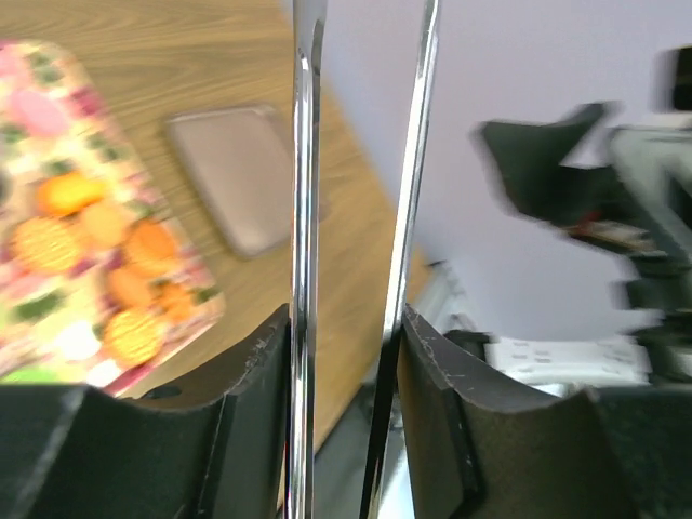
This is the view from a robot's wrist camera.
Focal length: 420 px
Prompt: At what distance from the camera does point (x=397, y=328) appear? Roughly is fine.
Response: 0.12 m

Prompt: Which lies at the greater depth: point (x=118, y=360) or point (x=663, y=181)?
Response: point (x=118, y=360)

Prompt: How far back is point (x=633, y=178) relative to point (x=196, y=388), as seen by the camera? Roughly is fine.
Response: 0.17 m

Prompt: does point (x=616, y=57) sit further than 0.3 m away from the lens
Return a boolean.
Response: true

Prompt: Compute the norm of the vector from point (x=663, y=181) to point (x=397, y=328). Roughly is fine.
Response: 0.22 m

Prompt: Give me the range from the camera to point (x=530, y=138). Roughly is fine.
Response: 0.28 m

